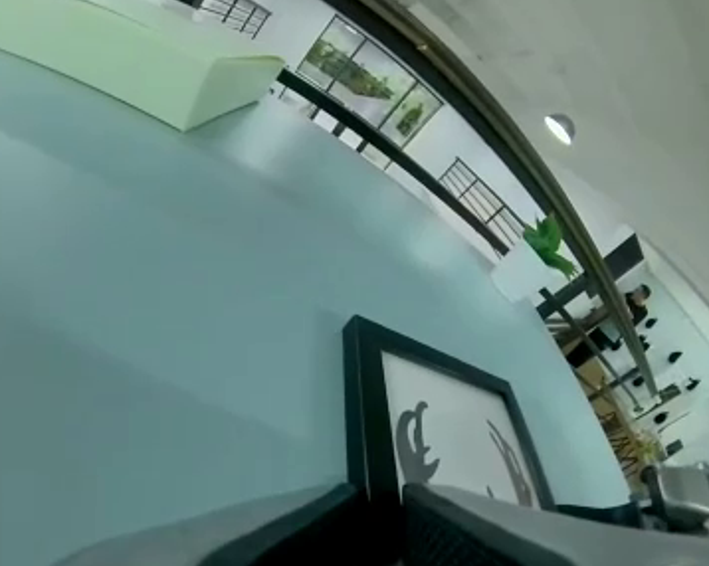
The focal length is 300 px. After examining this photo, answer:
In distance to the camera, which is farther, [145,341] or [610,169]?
[610,169]

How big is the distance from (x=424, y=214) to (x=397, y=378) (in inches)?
16.16

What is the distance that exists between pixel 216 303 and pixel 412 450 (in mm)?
112

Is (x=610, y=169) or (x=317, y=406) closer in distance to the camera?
(x=317, y=406)

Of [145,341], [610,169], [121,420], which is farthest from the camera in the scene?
[610,169]

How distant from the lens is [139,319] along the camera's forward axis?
0.317 feet

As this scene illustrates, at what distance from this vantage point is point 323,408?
117mm

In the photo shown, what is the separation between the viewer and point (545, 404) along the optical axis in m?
0.289

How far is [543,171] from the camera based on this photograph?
2.180ft

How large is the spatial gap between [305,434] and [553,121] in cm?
548.1

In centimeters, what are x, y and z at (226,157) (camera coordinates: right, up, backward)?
(-9.5, 9.6, -21.6)

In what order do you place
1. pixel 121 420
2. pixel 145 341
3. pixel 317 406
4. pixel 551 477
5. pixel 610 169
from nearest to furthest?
pixel 121 420, pixel 145 341, pixel 317 406, pixel 551 477, pixel 610 169

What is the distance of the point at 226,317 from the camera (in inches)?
4.77

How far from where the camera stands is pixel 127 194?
13.3 centimetres

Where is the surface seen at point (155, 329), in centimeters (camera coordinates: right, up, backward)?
(-7.3, -1.4, -9.8)

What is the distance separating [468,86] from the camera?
0.553 metres

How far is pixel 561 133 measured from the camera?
3.894m

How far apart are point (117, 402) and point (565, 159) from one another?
6.240m

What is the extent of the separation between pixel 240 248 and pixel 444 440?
0.490ft

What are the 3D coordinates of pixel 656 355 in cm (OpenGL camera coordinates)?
(527.2, -100.4, -364.8)

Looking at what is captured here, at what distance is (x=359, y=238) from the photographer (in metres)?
0.257

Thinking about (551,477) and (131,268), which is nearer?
(131,268)

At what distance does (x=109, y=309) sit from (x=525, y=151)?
0.800 m
